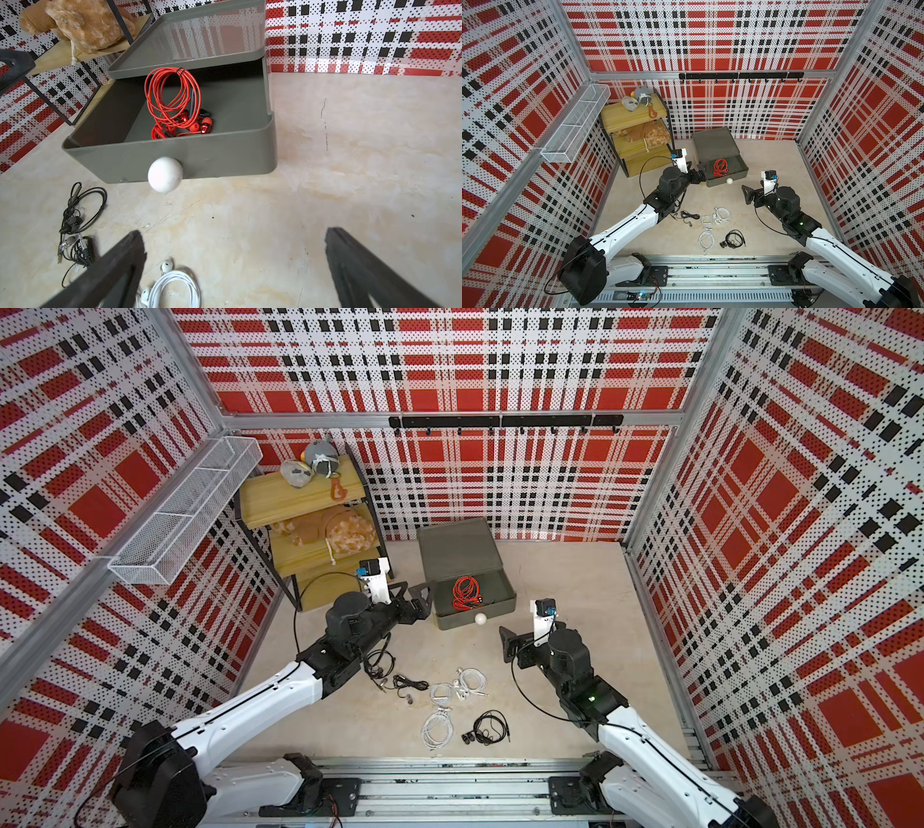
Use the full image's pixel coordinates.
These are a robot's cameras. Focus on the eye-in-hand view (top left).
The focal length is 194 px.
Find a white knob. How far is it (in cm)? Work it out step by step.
Location: (165, 175)
Edges: (150, 165), (179, 184)
Size in pixels = sqrt((179 - 150)^2 + (184 - 165)^2) = 35 px
Actual size: about 2.8 cm
Depth = focal length * actual size / size in pixels = 194 * 2.8 / 35 = 15.5 cm
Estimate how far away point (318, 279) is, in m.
0.242
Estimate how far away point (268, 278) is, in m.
0.253
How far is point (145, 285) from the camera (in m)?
0.276
